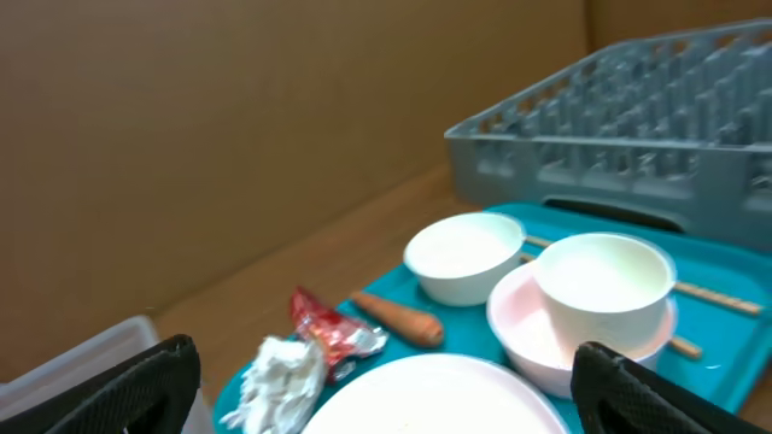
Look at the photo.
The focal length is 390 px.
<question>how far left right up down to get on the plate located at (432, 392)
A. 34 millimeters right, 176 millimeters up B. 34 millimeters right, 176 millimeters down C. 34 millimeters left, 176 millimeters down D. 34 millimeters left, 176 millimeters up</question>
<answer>B</answer>
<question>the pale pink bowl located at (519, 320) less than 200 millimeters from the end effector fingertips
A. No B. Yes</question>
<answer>A</answer>
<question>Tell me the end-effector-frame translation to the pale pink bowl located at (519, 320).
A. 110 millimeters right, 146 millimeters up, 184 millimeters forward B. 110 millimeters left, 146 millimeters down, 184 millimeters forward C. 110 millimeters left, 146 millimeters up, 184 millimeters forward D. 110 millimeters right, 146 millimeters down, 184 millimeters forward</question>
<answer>D</answer>
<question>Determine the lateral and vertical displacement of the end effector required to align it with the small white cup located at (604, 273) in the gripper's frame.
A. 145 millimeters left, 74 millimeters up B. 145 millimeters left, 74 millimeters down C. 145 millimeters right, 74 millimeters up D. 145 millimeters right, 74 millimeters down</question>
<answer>D</answer>
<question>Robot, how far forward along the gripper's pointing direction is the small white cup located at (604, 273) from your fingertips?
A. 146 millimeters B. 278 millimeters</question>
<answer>A</answer>
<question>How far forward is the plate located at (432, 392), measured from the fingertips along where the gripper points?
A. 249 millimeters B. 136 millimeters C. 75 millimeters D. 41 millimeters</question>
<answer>B</answer>
